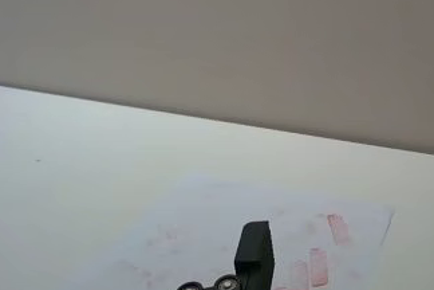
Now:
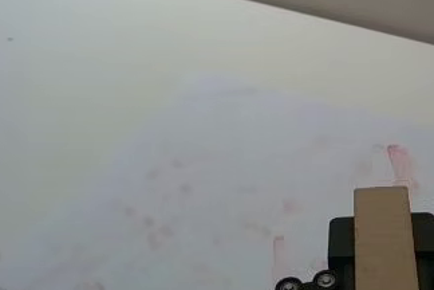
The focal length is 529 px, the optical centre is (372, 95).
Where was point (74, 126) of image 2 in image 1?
[91, 214]
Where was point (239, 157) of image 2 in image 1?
[215, 228]
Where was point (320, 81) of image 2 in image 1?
[278, 174]
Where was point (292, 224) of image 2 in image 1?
hidden
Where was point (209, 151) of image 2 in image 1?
[193, 224]
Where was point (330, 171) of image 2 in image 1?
[283, 234]
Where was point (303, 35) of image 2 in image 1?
[266, 143]
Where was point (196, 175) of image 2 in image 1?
[182, 241]
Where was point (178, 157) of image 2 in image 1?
[170, 230]
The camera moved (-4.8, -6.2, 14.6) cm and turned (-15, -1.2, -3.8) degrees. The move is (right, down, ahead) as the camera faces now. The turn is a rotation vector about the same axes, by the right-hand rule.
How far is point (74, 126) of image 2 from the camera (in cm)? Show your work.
Same point in image 1: (91, 214)
Lens distortion: small
With the camera's turn undone = (91, 214) rotated by (15, 1.2, 3.8) degrees = (108, 55)
Shift in y = 55 - 126 = -71 px
Pixels from centre = 55 - 95 = -40 px
Depth = (focal length * move down - pixels from centre * move ahead) / shift = (529 * (-6.2) - (-40) * 14.6) / (-71) = (-3279.8 - (-584)) / (-71) = -2695.8 / (-71) = 38.0 cm
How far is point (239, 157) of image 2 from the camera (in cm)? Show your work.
Same point in image 1: (215, 228)
Lens distortion: small
With the camera's turn undone = (215, 228) rotated by (15, 1.2, 3.8) degrees = (228, 77)
Shift in y = 77 - 157 = -80 px
Pixels from centre = 77 - 95 = -18 px
Depth = (focal length * move down - pixels from centre * move ahead) / shift = (529 * (-6.2) - (-18) * 14.6) / (-80) = (-3279.8 - (-262.8)) / (-80) = -3017 / (-80) = 37.7 cm
